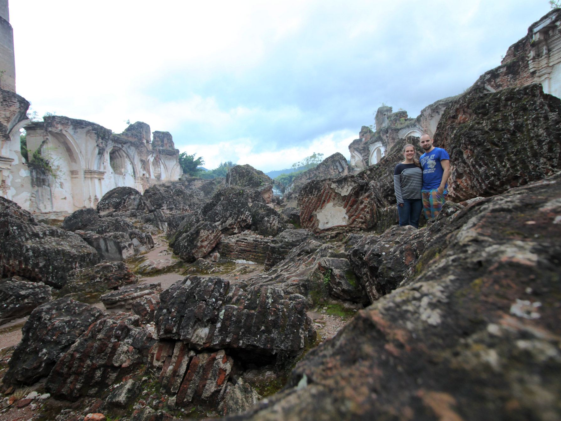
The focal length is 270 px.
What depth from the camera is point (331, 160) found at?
21726 mm

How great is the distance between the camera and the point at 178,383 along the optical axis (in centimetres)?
179

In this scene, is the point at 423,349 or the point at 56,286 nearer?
the point at 423,349

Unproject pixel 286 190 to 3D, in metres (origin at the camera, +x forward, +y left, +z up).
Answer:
(25.58, -0.55, 1.91)

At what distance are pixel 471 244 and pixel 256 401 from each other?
1547mm

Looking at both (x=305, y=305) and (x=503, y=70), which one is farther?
(x=503, y=70)

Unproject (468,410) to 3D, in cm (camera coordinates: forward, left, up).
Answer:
(53, -37, -39)

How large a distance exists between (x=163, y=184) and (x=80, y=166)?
4.43 m

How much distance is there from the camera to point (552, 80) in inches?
323

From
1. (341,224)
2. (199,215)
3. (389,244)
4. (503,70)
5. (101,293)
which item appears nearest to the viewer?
(389,244)

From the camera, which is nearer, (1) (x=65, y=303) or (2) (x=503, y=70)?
(1) (x=65, y=303)

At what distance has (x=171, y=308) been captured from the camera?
206 cm

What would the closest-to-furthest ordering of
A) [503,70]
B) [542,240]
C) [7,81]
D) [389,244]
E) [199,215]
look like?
1. [542,240]
2. [389,244]
3. [199,215]
4. [503,70]
5. [7,81]

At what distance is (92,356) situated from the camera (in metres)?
2.05

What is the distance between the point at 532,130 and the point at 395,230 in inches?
72.9

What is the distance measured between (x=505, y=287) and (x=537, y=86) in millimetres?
3709

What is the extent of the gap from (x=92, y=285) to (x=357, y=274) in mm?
3978

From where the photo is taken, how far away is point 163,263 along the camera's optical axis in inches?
230

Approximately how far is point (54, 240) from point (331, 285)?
209 inches

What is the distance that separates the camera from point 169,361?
6.39 feet

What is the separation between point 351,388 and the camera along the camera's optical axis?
683mm

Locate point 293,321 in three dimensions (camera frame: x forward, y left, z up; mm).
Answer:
(1973, -96, -805)

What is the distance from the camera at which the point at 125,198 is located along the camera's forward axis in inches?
475
